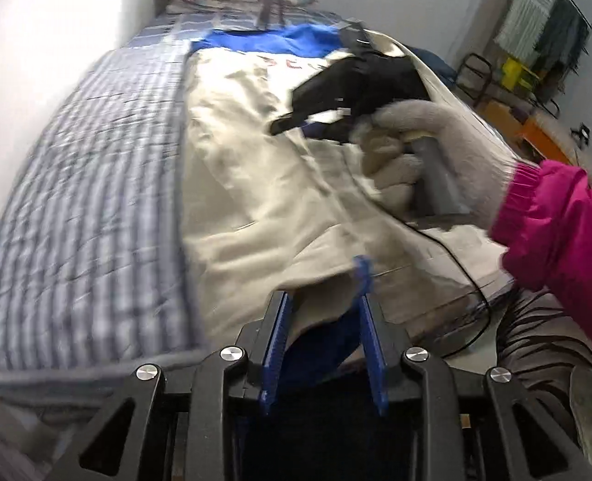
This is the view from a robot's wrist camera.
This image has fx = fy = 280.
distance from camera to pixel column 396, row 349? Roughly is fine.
That's 8 cm.
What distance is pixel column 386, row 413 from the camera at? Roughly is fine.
Around 6 cm.
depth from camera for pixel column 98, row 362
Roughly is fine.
Around 15 cm.
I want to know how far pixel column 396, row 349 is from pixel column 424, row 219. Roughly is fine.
Around 14 cm.
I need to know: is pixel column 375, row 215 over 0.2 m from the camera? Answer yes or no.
yes
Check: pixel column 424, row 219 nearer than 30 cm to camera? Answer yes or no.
yes
